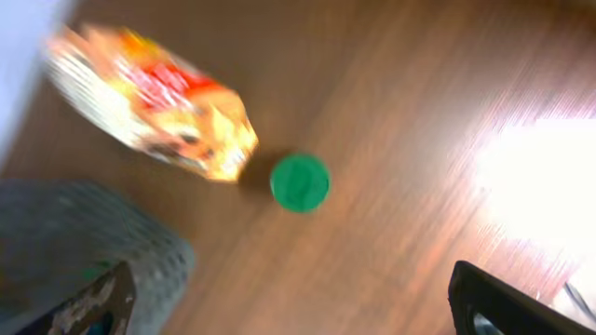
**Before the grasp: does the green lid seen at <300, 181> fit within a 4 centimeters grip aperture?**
no

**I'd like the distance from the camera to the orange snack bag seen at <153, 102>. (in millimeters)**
Close to 303 millimeters.

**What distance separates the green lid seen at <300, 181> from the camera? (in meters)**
I'd say 0.335 meters.

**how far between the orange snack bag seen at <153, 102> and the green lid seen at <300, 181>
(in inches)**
That's roughly 6.8 inches.

